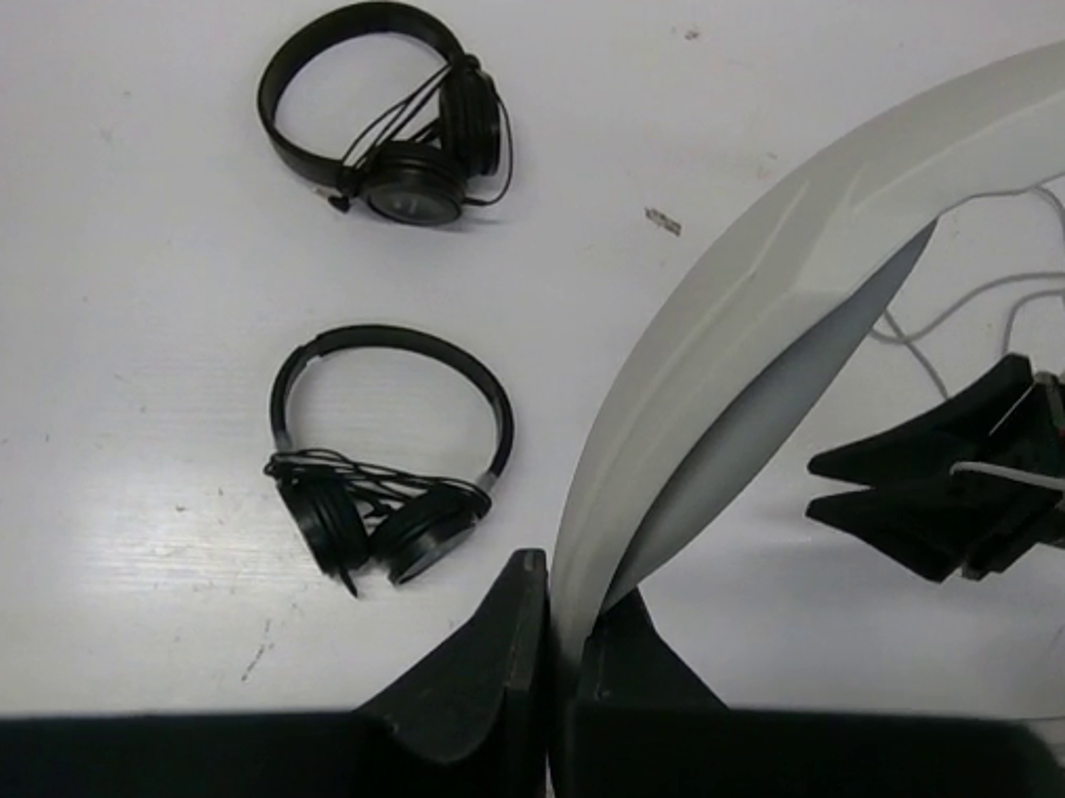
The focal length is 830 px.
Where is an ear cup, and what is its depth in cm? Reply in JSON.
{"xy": [433, 521], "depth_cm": 49.6}
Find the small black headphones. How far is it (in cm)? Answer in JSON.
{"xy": [410, 179], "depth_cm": 53.4}
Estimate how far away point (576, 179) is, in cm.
62.2
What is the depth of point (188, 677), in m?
0.51
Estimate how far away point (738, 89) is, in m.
0.67
